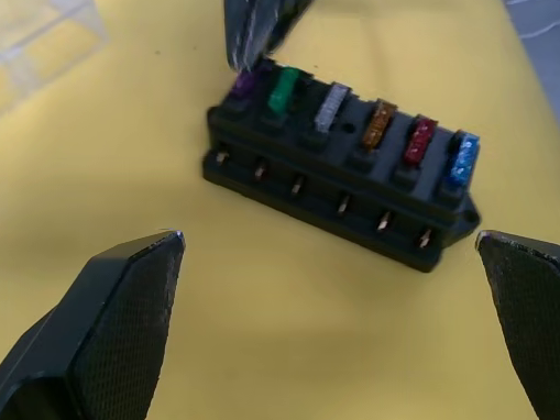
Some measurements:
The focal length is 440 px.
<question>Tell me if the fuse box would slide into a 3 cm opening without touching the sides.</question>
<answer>no</answer>
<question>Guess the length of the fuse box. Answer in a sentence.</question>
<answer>I'd put the fuse box at 10.7 cm.</answer>
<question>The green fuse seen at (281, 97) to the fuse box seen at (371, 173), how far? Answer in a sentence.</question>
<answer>I'd say 4.0 cm.</answer>
